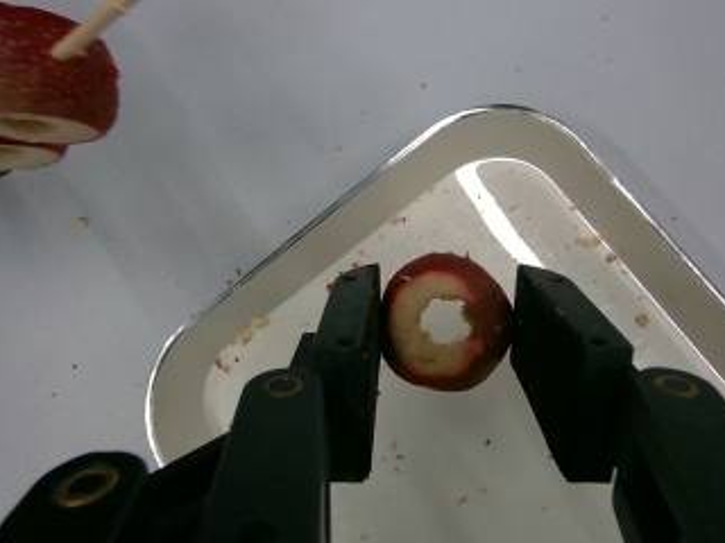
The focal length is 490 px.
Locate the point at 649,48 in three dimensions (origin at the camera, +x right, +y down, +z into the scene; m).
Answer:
(0.088, -0.069, 0.143)

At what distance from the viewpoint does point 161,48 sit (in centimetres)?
19.1

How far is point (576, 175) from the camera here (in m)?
0.13

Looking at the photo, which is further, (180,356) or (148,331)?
(148,331)

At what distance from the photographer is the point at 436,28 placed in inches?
6.41

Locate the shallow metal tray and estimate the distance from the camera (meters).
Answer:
(558, 170), 0.139 meters

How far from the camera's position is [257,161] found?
17.4 cm

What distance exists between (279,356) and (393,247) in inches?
1.97

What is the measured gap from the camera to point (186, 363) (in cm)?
15.7

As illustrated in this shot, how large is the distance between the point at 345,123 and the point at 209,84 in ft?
0.18

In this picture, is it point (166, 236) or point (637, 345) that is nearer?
point (637, 345)

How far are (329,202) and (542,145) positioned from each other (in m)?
0.07

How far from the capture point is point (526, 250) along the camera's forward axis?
0.470 feet

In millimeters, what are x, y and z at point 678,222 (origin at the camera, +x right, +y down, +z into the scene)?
(92, -14, 135)

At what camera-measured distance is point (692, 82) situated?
13.9cm

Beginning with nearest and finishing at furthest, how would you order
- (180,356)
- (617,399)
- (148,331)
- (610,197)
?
1. (617,399)
2. (610,197)
3. (180,356)
4. (148,331)

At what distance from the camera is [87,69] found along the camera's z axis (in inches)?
3.96

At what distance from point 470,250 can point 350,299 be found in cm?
7.1
